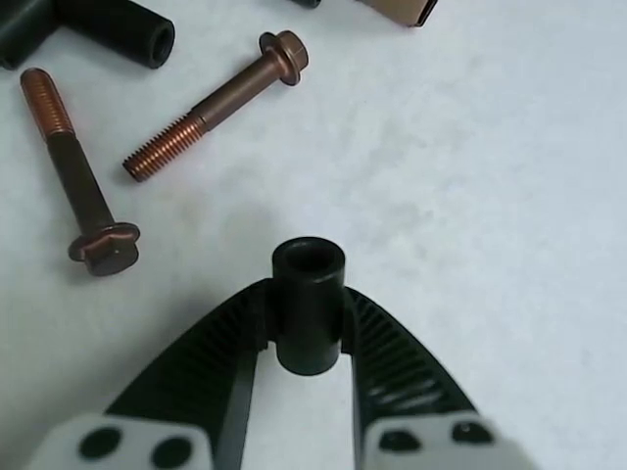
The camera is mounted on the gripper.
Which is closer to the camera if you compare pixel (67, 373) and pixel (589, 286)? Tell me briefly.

Pixel (67, 373), by the look of it.

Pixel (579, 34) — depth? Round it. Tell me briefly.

20 cm.

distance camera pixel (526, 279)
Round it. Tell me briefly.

Its depth is about 17 cm.

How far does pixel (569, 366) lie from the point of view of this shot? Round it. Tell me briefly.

Its depth is about 16 cm.

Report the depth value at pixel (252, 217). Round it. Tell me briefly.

It's roughly 15 cm from the lens.

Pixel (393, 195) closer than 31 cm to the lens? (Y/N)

Y

